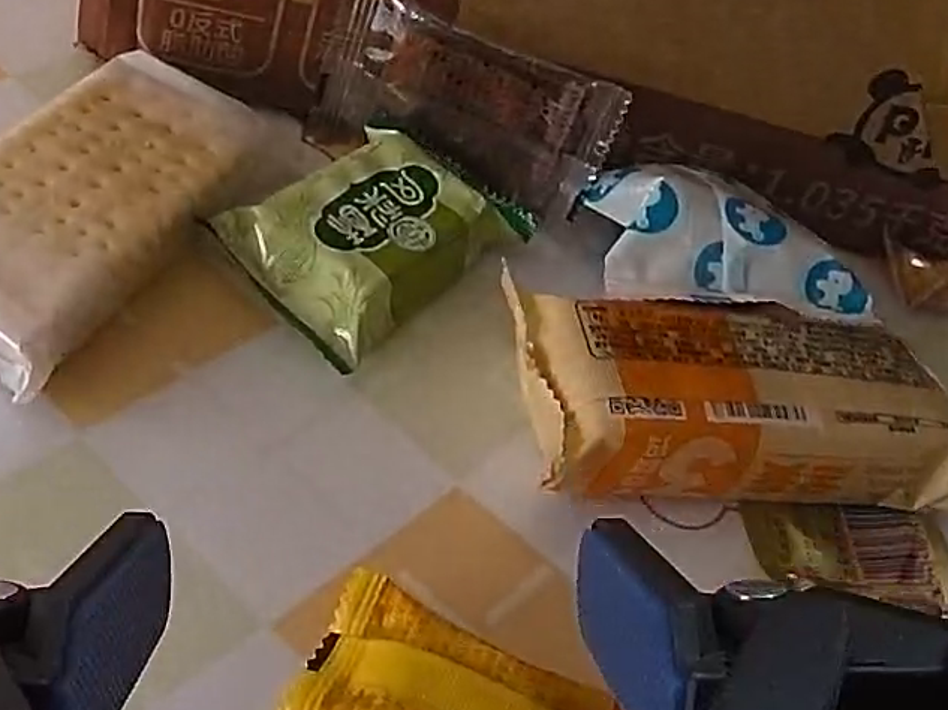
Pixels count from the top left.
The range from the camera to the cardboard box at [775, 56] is 28 cm.
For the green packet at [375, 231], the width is 4 cm.
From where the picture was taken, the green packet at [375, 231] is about 25 cm away.
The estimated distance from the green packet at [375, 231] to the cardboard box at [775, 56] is 12 cm.
